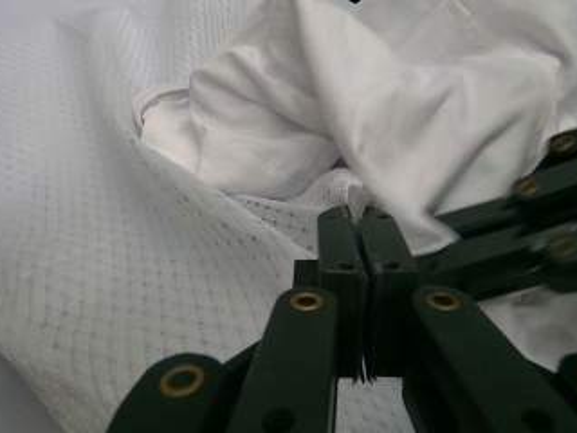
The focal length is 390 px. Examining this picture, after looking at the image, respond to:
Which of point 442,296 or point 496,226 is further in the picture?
point 496,226

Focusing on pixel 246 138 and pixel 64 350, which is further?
pixel 246 138

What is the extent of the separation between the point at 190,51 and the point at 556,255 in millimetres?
273

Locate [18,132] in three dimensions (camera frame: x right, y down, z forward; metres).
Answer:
(-0.146, -0.046, 0.220)

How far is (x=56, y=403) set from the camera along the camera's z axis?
0.143 metres

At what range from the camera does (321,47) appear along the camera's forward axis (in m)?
0.146

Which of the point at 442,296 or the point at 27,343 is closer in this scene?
the point at 442,296

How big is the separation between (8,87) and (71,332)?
16.8 centimetres

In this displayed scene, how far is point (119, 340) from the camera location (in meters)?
0.160

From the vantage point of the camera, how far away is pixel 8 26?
279 mm

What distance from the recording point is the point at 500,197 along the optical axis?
11.5 cm

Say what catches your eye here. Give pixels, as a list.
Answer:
- mesh sheet [112, 271]

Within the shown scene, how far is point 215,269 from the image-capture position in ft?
0.552

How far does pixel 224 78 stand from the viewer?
18.4cm

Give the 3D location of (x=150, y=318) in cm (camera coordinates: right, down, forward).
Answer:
(-5.7, 4.2, 16.6)

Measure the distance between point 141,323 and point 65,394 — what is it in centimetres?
3.4

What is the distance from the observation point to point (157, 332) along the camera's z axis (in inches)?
6.40
